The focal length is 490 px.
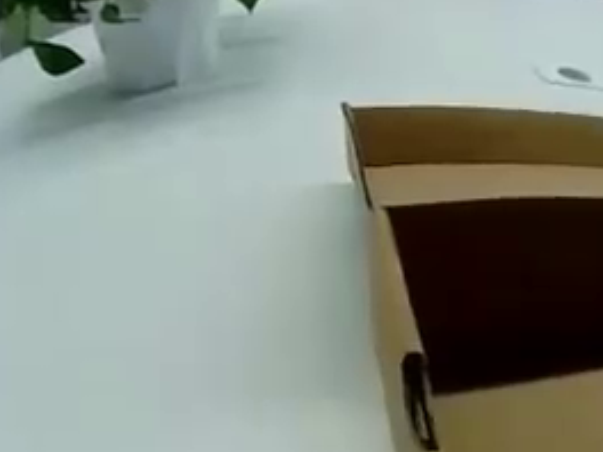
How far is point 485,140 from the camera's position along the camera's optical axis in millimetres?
306

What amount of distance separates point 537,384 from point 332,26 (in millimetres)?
571

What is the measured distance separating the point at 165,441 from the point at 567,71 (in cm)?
54.5

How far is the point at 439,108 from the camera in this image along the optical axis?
302mm

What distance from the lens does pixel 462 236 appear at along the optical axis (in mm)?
172

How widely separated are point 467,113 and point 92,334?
0.270m

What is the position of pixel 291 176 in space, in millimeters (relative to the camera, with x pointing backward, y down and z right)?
(-349, -35, -9)

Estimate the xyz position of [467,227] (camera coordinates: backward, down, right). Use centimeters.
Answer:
(-17.0, 0.0, 6.0)

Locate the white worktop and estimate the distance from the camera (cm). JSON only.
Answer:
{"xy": [58, 382], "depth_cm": 24.2}

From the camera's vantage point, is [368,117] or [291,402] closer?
[291,402]

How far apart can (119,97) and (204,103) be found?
0.141 meters

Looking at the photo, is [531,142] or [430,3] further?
[430,3]

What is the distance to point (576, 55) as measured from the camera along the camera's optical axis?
538mm

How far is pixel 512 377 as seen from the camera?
0.649ft

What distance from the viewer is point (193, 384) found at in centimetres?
22.7

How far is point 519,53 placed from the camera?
532mm

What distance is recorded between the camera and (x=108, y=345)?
0.836 feet
